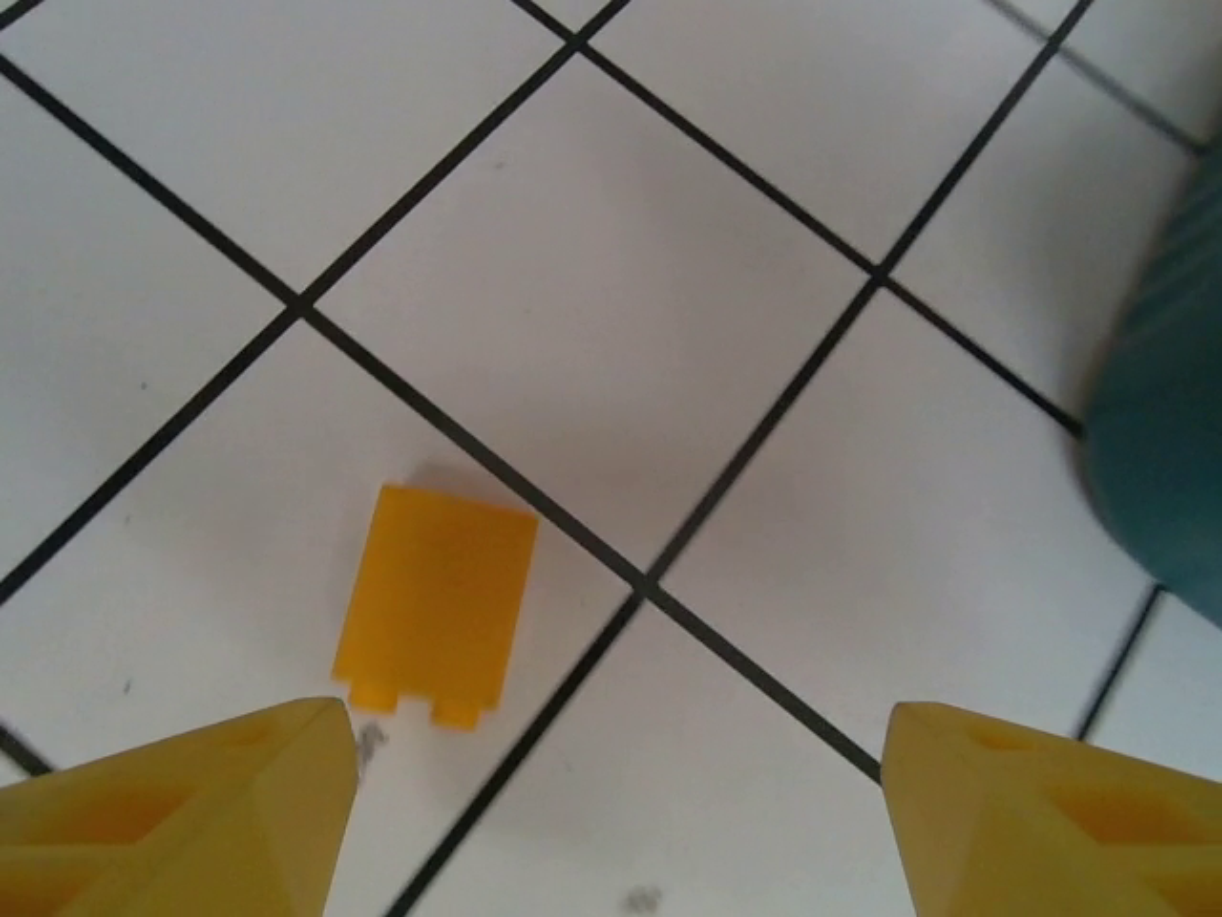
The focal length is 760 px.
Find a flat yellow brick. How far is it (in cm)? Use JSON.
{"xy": [436, 602], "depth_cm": 14.4}
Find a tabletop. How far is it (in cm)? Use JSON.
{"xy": [631, 251], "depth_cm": 18.4}
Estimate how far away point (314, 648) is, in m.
0.153
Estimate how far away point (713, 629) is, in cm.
16.5
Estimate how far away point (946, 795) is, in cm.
7.8
